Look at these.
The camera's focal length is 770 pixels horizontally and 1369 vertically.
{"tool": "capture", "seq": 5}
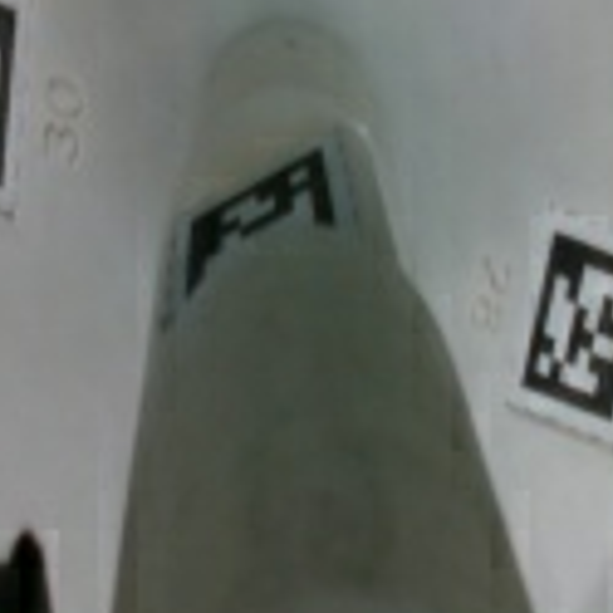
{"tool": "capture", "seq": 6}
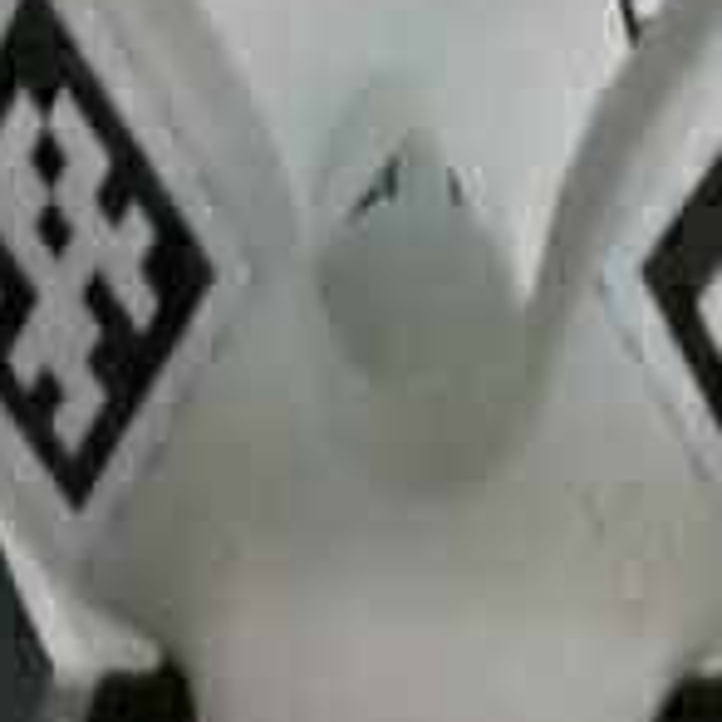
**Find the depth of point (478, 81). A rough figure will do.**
approx. 0.17 meters

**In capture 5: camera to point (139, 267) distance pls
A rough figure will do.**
approx. 0.15 meters

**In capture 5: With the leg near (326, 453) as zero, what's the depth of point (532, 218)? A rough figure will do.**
approx. 0.08 meters

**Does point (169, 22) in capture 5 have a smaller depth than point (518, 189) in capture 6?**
yep

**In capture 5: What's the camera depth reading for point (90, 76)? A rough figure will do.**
approx. 0.14 meters

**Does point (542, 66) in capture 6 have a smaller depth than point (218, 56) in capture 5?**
nope

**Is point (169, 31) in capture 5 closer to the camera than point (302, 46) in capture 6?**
yep

